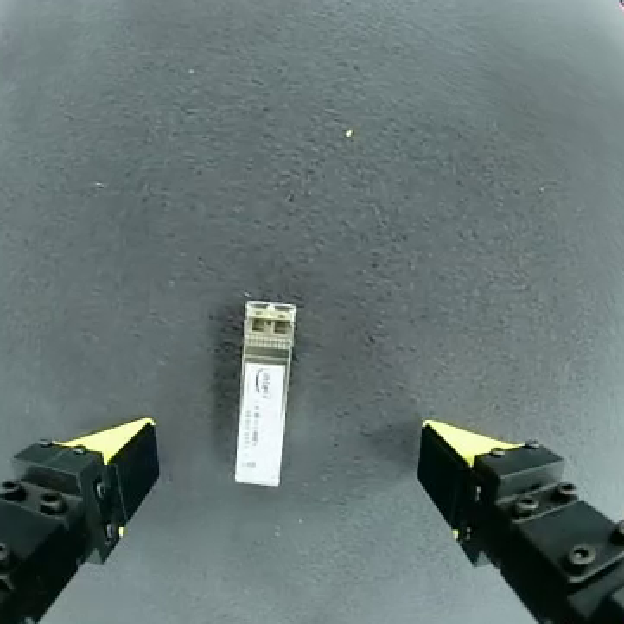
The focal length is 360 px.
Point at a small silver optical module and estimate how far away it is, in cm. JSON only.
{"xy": [272, 320], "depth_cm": 9.9}
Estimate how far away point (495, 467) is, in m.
0.065
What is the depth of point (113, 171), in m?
0.110
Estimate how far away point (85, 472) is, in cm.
6.3
